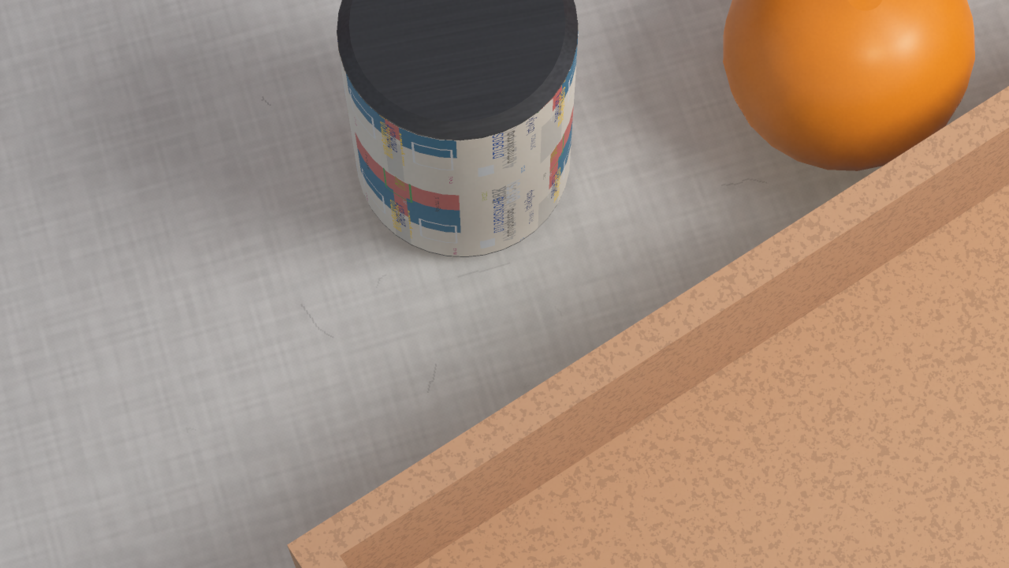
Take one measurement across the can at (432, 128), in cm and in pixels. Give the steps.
True size ~ 7.1 cm
Edges: (351, 128), (571, 128)
Size in the image = 571 - 351 = 220 px
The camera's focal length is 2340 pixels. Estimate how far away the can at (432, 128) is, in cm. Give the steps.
Depth = focal length * true size / size in the image = 2340 * 7.1 / 220 = 75.5 cm
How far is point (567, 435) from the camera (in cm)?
73.7
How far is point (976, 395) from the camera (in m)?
0.785
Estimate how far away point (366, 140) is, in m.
0.742
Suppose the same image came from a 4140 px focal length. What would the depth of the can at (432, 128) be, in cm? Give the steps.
Depth = focal length * true size / size in the image = 4140 * 7.1 / 220 = 133.6 cm
